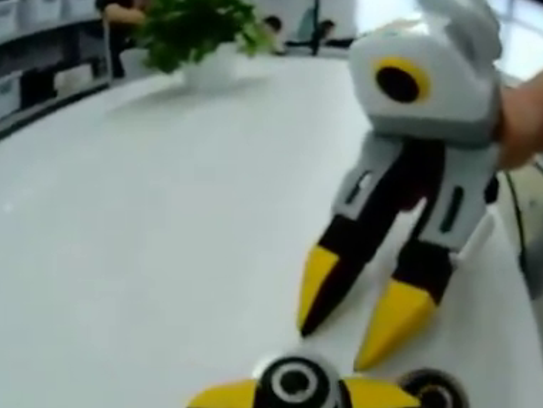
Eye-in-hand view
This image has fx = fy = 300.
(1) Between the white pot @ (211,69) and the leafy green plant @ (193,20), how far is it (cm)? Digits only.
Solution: 14.5
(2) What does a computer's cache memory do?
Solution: It keeps frequently used data close to the processor so that it can be reached faster.
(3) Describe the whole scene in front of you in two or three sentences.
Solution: A large white table fills most of the view, with a grey gripper with black and yellow fingers held over its right side. More yellow and black gripper parts show at the bottom edge. Greenery, shelves with bins and some people are blurred in the background.
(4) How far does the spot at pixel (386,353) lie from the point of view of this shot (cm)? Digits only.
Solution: 12.1
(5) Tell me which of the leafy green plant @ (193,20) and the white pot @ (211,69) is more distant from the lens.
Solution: white pot
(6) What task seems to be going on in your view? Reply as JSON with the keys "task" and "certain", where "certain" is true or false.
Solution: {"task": "a person is holding or moving a two-fingered gripper over a white table; the exact goal is unclear", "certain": false}
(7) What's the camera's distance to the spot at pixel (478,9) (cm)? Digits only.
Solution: 9.6
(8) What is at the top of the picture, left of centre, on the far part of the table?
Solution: A leafy green potted plant
